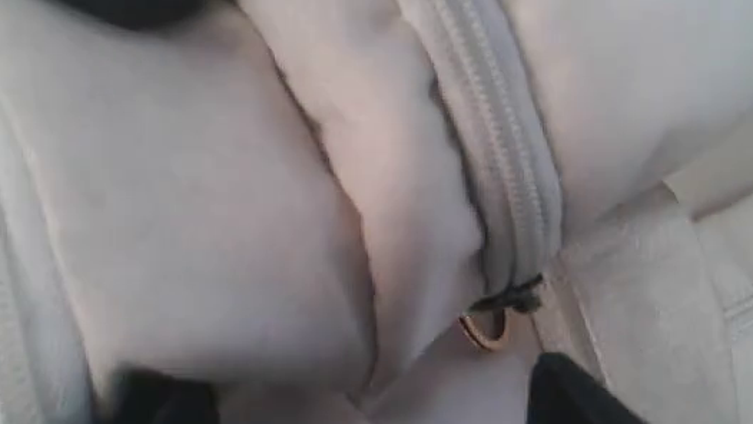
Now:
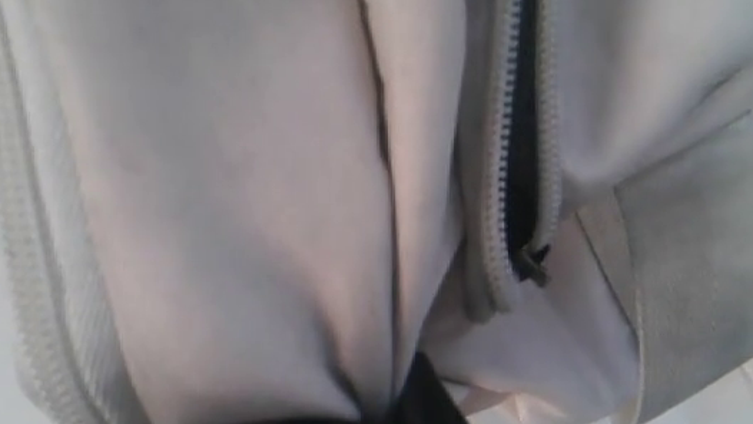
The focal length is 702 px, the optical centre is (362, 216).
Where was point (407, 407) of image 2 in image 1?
on the gripper
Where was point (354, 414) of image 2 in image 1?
on the gripper
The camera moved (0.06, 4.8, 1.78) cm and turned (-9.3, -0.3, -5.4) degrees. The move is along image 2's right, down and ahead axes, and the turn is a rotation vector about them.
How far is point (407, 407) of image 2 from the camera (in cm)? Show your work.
Same point in image 1: it moves with the camera, so can't triangulate
Estimated depth: about 9.6 cm
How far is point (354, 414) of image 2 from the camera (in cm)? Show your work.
Same point in image 1: it moves with the camera, so can't triangulate
Estimated depth: about 9.4 cm
